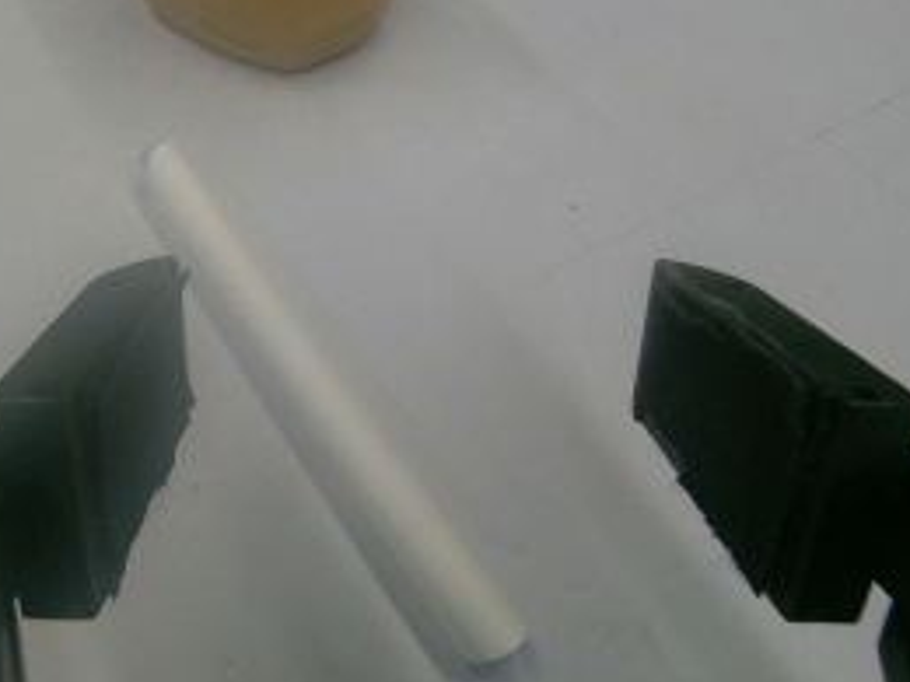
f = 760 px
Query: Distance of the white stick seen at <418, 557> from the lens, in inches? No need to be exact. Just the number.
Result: 6
